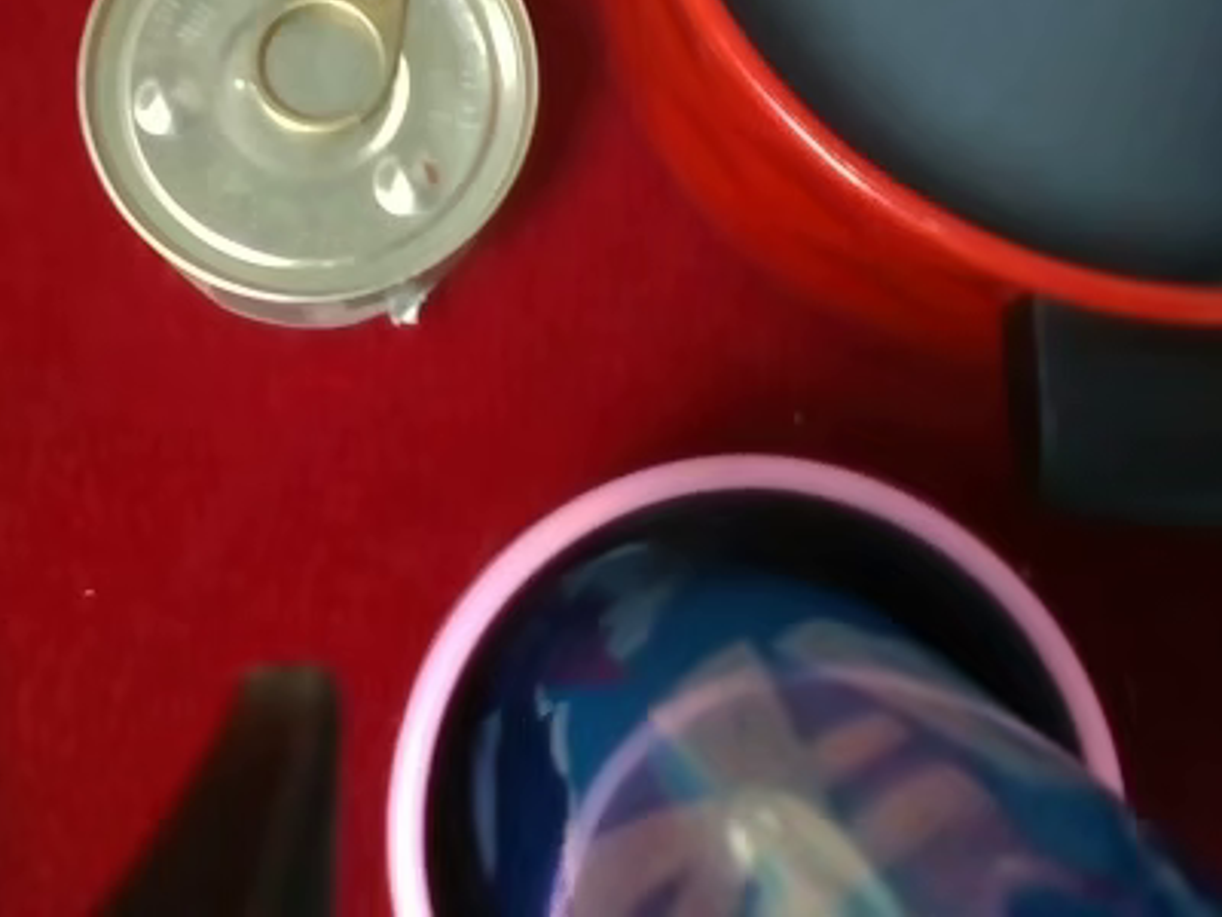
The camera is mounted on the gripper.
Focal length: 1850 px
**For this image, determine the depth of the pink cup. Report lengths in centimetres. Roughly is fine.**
approximately 24 centimeters

